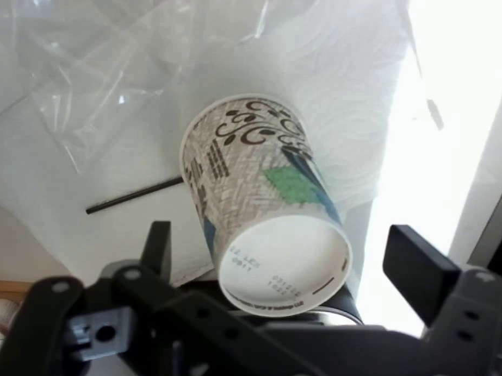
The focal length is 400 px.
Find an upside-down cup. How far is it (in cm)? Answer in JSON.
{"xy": [267, 201], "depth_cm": 17.8}
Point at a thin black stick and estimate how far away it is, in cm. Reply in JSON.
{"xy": [134, 194], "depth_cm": 28.8}
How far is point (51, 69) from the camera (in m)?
0.235
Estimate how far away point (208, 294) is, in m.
0.322
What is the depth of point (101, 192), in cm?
28.7
